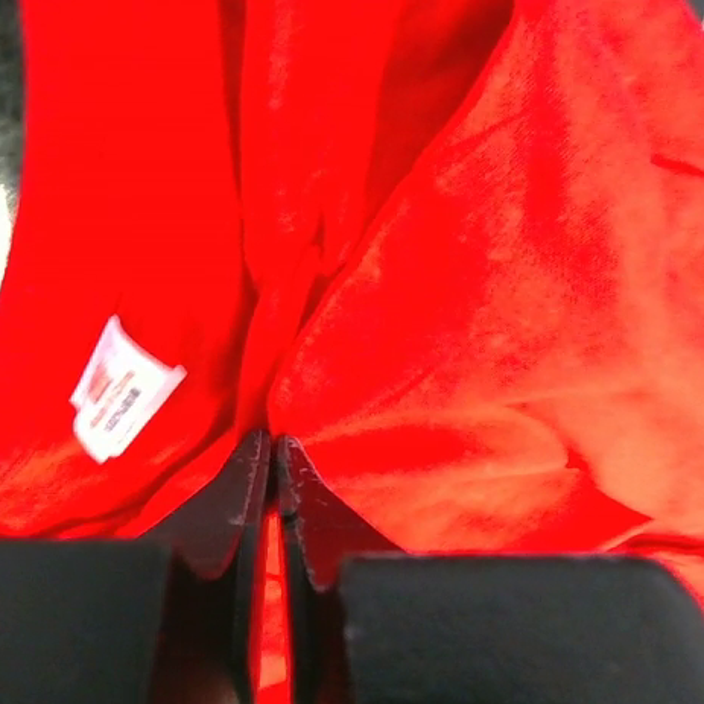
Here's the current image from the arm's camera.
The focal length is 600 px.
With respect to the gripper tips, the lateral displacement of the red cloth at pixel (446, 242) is 42 mm right.
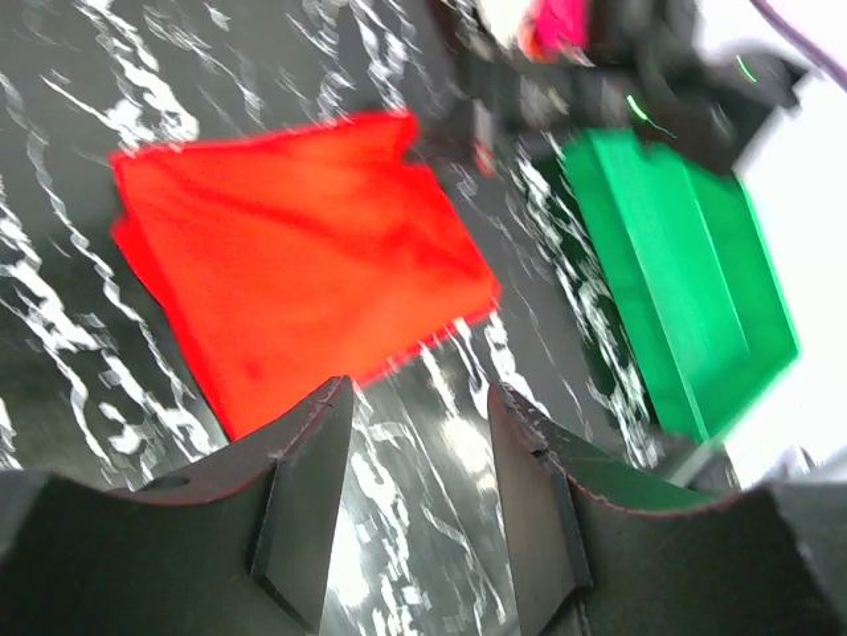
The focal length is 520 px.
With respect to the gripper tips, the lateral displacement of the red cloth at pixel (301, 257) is 94 mm left.
